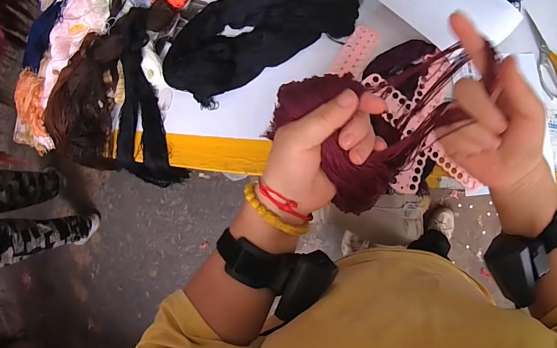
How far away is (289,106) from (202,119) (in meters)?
0.43

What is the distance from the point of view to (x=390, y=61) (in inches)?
24.45

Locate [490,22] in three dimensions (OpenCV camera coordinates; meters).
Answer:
(0.407, -0.299, 0.550)

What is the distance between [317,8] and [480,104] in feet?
1.61

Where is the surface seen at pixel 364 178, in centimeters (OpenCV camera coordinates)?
(7.0, 0.4, 28.0)

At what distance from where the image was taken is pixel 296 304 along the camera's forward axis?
293 millimetres

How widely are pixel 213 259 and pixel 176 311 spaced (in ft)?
0.20

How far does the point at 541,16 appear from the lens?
58.2 centimetres

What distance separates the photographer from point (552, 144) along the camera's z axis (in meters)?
0.55

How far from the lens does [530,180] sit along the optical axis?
0.23 metres

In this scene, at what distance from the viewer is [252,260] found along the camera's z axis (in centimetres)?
28.2

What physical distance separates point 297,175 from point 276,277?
0.10 meters

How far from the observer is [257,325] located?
0.30 metres

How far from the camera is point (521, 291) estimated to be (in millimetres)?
229

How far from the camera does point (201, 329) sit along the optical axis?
27.8 cm

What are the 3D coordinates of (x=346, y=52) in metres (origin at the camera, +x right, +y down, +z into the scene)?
(0.126, -0.234, 0.638)

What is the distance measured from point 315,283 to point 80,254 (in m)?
1.37
